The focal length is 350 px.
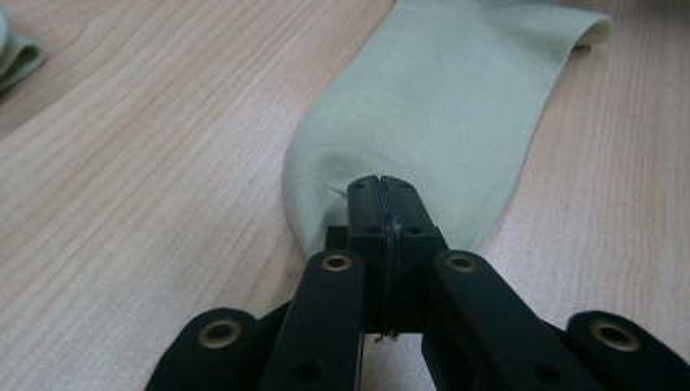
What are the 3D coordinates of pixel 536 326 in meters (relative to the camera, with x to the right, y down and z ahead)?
(0.030, 0.020, 0.055)

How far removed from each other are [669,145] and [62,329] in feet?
0.716

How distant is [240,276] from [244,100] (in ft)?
0.227

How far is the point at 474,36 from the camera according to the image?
16.0 centimetres

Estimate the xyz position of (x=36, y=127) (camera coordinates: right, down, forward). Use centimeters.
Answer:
(-10.9, -2.4, 12.3)

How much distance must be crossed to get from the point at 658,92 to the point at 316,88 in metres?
0.152

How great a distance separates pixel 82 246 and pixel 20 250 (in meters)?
0.017

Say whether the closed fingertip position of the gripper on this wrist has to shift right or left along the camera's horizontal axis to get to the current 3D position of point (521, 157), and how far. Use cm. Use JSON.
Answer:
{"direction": "right", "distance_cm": 5.2}

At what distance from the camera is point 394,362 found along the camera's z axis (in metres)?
0.093

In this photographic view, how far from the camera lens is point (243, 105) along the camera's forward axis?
0.444ft

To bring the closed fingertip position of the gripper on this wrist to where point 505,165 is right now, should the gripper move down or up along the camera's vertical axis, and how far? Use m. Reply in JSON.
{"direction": "up", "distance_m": 0.017}

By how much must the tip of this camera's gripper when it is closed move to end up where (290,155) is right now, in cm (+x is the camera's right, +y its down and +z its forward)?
(-2.7, -2.1, 0.2)

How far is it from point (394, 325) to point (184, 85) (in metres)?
0.119

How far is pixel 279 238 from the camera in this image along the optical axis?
0.355ft

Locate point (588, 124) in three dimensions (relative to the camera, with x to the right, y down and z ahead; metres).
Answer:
(0.100, -0.029, 0.144)

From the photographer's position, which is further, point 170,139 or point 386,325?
point 170,139

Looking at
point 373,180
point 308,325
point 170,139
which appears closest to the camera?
point 308,325

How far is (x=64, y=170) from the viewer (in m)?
0.116

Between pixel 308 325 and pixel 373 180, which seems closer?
pixel 308 325

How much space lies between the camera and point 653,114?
0.489ft

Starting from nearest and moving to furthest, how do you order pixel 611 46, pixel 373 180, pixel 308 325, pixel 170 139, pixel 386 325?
pixel 308 325 < pixel 386 325 < pixel 373 180 < pixel 170 139 < pixel 611 46

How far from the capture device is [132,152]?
4.78 inches

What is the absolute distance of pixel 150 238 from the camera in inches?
4.22

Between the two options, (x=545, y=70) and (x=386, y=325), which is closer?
(x=386, y=325)

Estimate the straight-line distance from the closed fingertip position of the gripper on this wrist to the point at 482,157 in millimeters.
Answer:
40

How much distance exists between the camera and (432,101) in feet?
0.423

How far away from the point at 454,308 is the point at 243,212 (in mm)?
75
